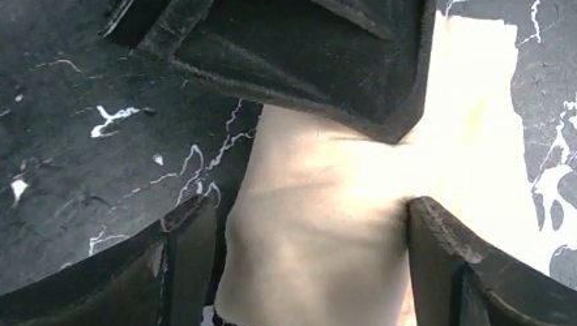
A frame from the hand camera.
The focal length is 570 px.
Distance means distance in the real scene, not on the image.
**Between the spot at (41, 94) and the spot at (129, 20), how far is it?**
0.109 metres.

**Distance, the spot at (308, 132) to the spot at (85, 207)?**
0.078 metres.

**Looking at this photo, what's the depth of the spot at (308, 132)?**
0.149 metres.

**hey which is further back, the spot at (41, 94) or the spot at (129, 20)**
The spot at (41, 94).

